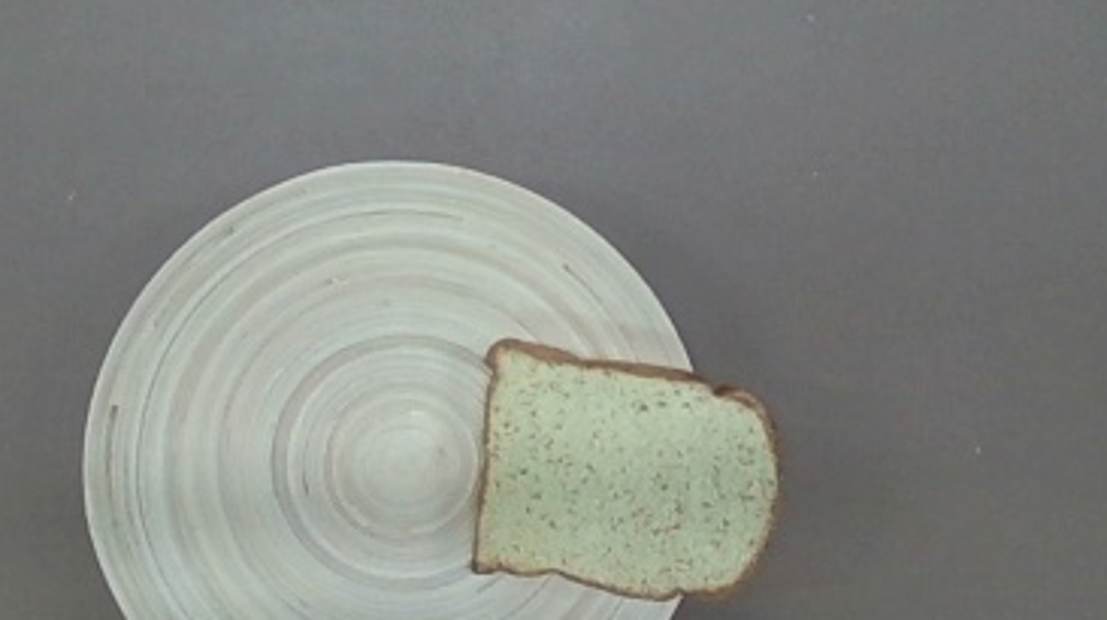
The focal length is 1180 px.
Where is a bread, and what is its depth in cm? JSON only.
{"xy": [627, 473], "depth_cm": 55.0}
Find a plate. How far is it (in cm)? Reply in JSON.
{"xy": [285, 427], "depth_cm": 58.0}
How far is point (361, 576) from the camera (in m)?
0.593
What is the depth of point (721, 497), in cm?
54.0
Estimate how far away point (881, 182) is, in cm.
58.3
